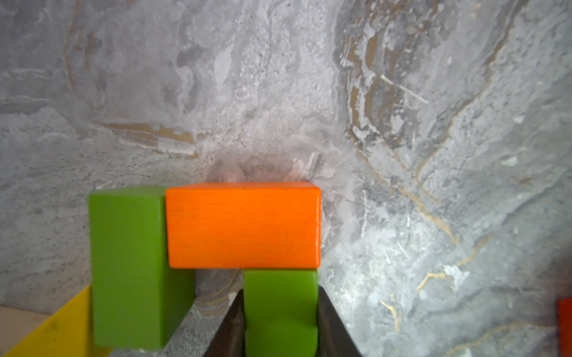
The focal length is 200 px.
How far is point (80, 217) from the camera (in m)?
0.105
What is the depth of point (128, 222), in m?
0.075
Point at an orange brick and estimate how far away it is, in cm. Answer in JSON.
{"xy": [244, 225], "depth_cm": 7.5}
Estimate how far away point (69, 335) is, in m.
0.081
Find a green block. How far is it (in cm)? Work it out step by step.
Pixel: (280, 309)
Edges: (244, 313), (317, 313)
Apparent size = 317 - 244 = 73 px
True size ~ 2.8 cm
Depth = focal length * true size / apparent size = 200 * 2.8 / 73 = 7.7 cm
